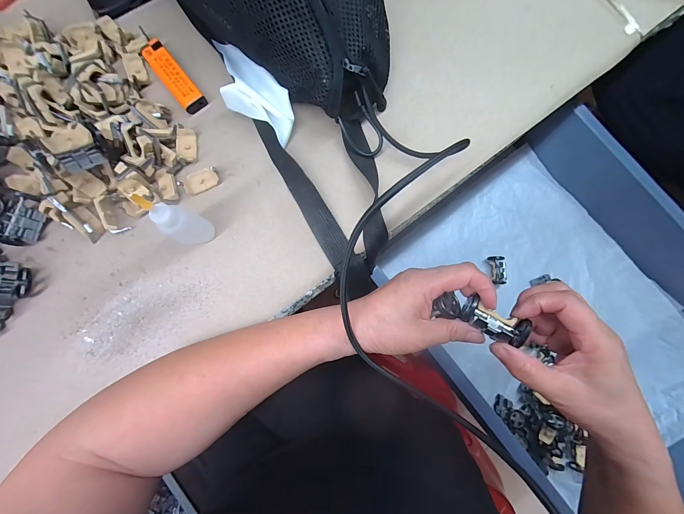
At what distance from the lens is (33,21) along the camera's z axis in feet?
0.946

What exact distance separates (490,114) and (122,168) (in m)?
0.348

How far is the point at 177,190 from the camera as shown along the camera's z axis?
0.948ft

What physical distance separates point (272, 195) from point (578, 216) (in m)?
0.567

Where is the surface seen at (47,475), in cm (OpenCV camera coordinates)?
(-17.9, 13.2, 18.4)

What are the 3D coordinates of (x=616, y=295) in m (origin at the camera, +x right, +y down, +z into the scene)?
(0.491, 0.069, 0.541)

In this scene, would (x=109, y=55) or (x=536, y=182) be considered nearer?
(x=109, y=55)

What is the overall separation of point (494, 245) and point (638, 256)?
0.782 ft

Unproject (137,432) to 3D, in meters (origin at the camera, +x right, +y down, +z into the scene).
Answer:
(-0.137, 0.117, 0.202)

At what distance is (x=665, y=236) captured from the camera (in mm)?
479

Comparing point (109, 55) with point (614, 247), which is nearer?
point (109, 55)

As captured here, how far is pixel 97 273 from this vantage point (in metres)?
0.282

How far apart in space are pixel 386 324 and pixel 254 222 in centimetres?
15.5

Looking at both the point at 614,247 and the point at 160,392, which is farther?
the point at 614,247

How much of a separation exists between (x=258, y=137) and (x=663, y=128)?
0.616 meters

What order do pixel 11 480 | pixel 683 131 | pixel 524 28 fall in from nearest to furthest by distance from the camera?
pixel 11 480, pixel 524 28, pixel 683 131

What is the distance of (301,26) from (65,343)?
13.47 inches

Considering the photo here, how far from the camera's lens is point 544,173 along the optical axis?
0.564 metres

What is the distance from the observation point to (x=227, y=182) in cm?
29.6

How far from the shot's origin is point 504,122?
0.990ft

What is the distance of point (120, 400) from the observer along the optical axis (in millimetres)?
214

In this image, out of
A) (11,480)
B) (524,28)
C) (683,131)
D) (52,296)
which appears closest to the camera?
(11,480)

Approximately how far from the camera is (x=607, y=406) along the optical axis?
0.682 ft
